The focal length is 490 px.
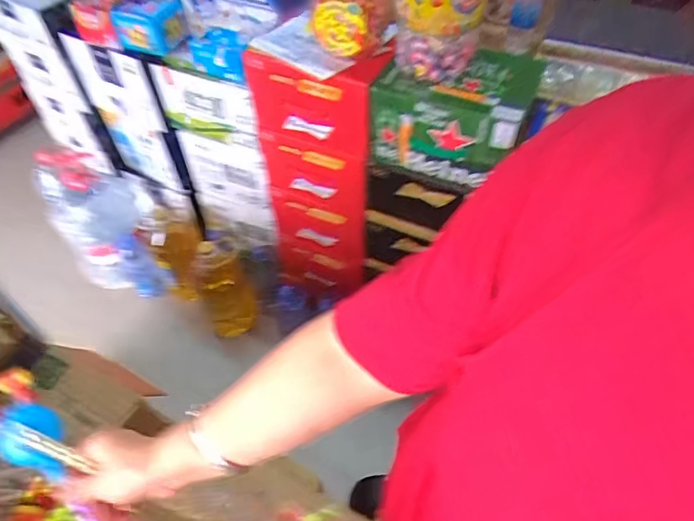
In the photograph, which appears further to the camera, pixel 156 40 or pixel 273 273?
pixel 273 273

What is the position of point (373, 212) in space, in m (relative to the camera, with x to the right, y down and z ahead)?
(0.058, -0.106, 1.084)

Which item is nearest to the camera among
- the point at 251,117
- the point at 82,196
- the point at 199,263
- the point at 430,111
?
the point at 430,111

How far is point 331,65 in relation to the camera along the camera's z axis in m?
0.909

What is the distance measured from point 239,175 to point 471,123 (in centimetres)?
75.3

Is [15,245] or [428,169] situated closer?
[428,169]

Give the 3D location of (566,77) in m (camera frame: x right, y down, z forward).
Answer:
(0.435, -0.363, 0.969)

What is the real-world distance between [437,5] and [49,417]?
76.0 centimetres

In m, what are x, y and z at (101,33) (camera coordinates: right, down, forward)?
(-0.644, -0.598, 1.293)

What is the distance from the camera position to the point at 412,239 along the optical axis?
112.1cm

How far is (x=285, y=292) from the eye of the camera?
4.509 feet

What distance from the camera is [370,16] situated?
0.871 meters

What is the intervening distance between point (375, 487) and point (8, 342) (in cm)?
92.2

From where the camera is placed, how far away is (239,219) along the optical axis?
153.5cm

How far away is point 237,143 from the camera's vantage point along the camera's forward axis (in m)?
1.288

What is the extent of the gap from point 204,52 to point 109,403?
849 millimetres

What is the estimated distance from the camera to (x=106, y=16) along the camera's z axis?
125.1 centimetres

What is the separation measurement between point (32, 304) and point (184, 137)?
2.756 ft

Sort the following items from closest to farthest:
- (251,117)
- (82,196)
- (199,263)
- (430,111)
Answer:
1. (430,111)
2. (251,117)
3. (199,263)
4. (82,196)

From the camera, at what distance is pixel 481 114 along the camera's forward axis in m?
0.835

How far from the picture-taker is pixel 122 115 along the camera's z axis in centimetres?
149.2

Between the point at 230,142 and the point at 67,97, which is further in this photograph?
the point at 67,97

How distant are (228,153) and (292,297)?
0.431m
